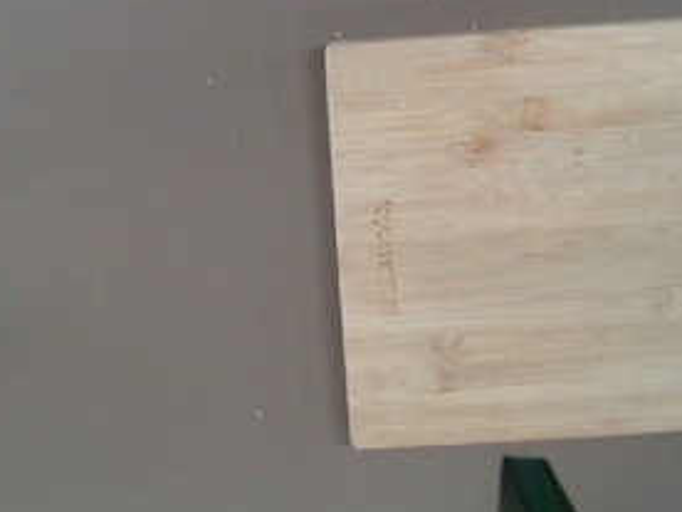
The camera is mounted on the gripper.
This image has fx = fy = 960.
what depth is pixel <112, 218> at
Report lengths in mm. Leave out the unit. 540
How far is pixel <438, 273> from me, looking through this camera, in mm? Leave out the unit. 540
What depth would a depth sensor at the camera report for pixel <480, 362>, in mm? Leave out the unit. 559
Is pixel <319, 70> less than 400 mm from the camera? No.
